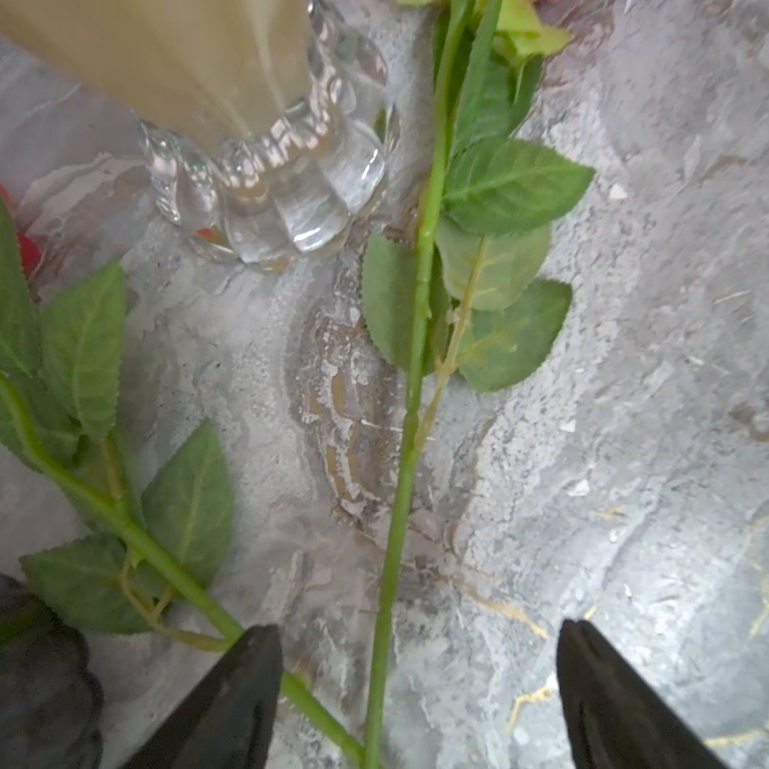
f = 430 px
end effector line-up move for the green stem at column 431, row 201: 0.2 inches to the right / 3.0 inches up
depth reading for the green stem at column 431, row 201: 5.2 inches
